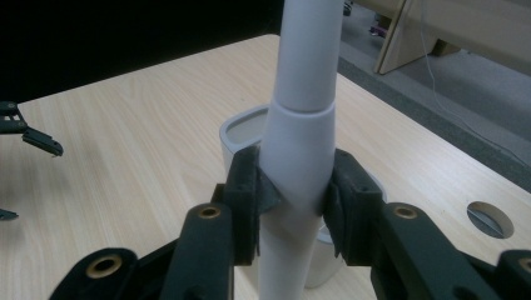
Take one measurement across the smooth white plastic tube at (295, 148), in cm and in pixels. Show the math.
Real span ≈ 2.3 cm
Opposite edges: (261, 145), (333, 153)
Apparent span = sqrt((333 - 261)^2 + (153 - 145)^2) = 72 px
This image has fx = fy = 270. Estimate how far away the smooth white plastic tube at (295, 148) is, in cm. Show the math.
Depth = focal length * real span / apparent span = 270 * 2.3 / 72 = 8.6 cm
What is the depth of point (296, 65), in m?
0.070
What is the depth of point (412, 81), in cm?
177.3
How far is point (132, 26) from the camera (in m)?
0.610
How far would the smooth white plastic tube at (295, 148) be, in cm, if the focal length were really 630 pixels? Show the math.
Depth = focal length * real span / apparent span = 630 * 2.3 / 72 = 20.1 cm
